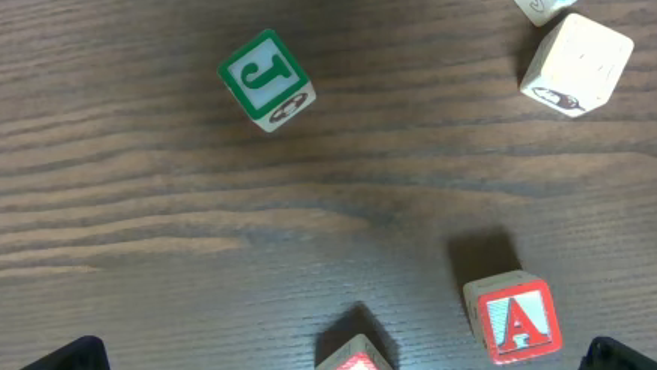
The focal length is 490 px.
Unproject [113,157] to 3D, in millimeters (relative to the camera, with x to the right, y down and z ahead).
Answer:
(-106, -14, 242)

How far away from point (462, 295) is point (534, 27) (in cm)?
13.2

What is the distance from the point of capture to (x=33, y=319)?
0.791ft

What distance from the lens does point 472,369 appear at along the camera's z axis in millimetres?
225

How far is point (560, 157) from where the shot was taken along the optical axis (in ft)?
0.75

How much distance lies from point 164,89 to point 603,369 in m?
0.22

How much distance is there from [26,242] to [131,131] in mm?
76

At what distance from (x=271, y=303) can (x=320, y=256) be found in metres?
0.03

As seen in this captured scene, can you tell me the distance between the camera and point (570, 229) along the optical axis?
0.23 m

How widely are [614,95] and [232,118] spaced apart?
0.18 meters

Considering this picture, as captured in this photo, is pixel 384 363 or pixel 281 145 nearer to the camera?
pixel 384 363

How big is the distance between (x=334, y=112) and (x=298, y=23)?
47mm

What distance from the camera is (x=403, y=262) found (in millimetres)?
230

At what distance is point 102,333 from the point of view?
238 millimetres

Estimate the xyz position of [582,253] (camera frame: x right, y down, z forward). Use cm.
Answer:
(11.9, 3.2, 22.5)

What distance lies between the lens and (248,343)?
233mm

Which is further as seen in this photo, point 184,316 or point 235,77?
point 184,316

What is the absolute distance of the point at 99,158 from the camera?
243mm

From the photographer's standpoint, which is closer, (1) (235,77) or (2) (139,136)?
(1) (235,77)

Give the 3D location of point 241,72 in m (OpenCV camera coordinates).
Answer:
(-0.036, -0.047, 0.206)

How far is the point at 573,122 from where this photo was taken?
0.23 m
